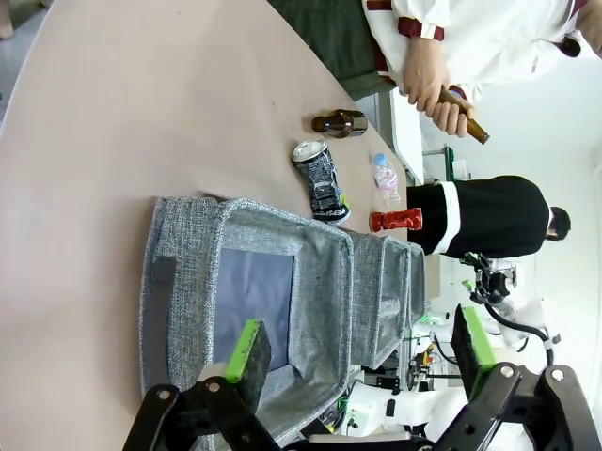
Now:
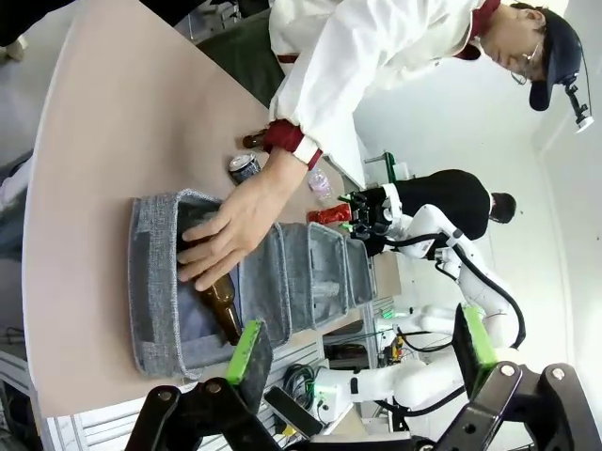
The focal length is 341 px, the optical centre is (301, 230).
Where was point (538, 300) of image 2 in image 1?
[574, 322]
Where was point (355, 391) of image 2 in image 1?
[390, 414]
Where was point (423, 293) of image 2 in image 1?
[459, 297]
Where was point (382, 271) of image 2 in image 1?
[427, 273]
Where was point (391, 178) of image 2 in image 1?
[450, 175]
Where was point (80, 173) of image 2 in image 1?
[74, 158]
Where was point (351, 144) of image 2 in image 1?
[415, 135]
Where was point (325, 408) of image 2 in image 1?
[355, 426]
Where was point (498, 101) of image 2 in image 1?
[562, 108]
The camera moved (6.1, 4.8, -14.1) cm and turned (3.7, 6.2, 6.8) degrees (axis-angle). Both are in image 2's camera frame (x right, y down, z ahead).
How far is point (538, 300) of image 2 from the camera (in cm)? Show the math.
In image 1: (574, 322)
Lens distortion: too large to triangulate
Depth ≈ 283.5 cm
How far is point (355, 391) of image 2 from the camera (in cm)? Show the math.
In image 1: (390, 414)
Lens distortion: too large to triangulate
Depth ≈ 103.1 cm
